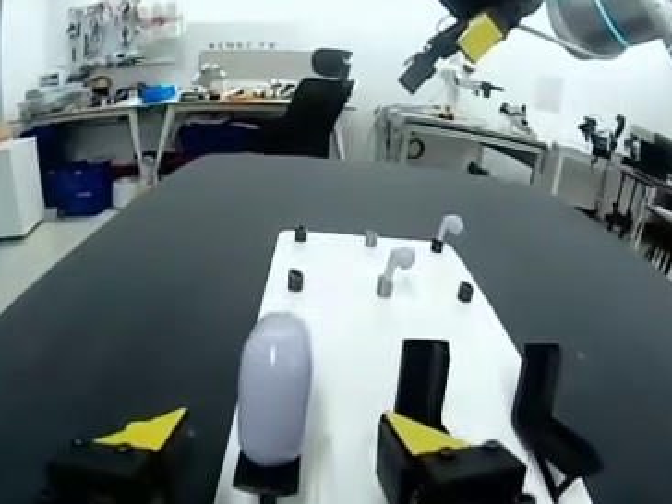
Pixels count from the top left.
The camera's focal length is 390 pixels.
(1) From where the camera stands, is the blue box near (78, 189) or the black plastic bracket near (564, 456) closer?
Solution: black plastic bracket
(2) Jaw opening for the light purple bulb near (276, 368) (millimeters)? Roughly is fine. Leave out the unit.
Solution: 22
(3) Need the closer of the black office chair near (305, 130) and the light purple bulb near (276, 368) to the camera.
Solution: light purple bulb
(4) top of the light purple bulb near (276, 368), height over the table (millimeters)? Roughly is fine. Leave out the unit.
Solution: 68
